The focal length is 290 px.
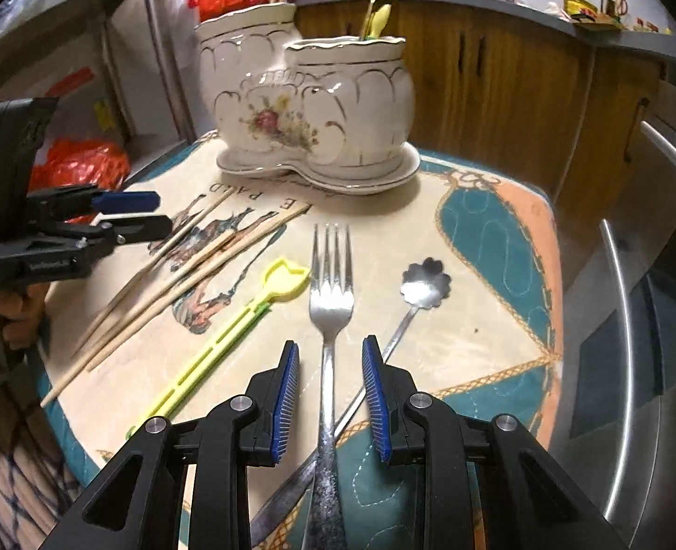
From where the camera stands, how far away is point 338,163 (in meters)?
0.18

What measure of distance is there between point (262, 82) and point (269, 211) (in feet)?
0.32

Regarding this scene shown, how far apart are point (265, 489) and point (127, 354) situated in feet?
0.37

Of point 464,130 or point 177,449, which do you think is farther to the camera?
point 464,130

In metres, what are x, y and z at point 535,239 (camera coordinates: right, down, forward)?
(0.146, -0.027, 0.175)

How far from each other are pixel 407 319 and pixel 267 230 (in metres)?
0.11

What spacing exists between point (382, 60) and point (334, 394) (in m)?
0.18

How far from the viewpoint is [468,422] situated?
0.238 feet

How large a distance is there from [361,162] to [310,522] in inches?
7.97

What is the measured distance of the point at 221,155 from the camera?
0.24m

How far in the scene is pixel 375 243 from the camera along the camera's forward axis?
0.599 ft

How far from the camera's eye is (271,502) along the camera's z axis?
0.289 feet

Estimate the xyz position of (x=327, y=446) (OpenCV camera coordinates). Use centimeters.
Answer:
(-0.4, 7.1, 10.4)

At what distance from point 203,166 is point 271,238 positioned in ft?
0.53

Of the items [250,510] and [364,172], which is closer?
[250,510]

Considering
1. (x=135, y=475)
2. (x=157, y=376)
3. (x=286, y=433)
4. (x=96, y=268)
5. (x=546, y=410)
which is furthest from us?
(x=96, y=268)

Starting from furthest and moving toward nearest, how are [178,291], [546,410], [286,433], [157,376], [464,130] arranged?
[464,130], [178,291], [157,376], [546,410], [286,433]

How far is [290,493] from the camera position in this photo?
91mm

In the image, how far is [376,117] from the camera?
0.16 m

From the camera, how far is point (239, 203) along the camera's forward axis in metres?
0.22

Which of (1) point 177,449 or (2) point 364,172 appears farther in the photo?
(2) point 364,172

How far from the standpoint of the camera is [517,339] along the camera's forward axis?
0.13m

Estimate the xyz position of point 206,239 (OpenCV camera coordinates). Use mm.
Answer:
(-97, -27, 195)
